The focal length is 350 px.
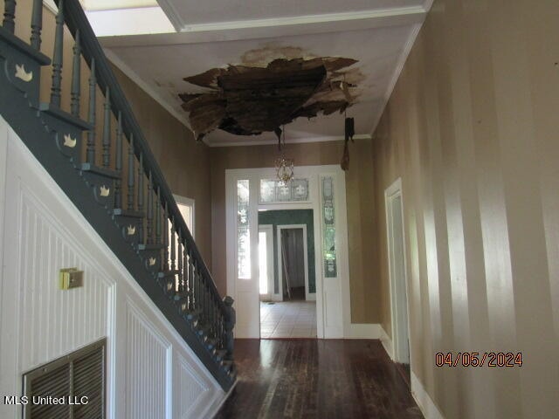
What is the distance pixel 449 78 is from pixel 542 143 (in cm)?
104

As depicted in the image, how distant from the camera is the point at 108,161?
1853 mm

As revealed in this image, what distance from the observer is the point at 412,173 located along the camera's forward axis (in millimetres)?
3047

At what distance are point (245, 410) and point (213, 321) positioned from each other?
33.5 inches

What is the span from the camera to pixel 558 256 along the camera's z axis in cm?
116

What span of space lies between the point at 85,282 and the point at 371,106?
380cm

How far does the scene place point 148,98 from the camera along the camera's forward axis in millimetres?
3715

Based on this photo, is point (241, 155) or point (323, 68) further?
point (241, 155)

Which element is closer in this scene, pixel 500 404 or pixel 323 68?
pixel 500 404

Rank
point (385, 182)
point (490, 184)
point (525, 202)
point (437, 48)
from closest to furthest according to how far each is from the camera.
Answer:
point (525, 202) < point (490, 184) < point (437, 48) < point (385, 182)

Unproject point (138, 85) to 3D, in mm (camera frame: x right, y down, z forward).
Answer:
(-1430, -1261, 3516)

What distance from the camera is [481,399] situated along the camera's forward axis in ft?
5.99

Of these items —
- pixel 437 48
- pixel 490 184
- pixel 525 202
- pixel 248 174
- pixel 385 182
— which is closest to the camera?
pixel 525 202

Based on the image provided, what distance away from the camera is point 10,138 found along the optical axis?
1.29 metres

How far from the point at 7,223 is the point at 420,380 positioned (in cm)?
327

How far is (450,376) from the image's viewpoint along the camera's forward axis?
2314mm

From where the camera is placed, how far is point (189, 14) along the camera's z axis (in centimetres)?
251

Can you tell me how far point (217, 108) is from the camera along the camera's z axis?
4008 mm

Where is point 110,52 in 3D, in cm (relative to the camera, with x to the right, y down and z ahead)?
(-146, -135, 299)

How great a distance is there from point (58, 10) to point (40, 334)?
1.37 meters

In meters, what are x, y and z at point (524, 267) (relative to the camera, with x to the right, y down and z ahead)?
(0.96, 0.23, 1.36)

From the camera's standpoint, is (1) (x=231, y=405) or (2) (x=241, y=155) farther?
(2) (x=241, y=155)

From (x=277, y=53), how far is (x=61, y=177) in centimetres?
223
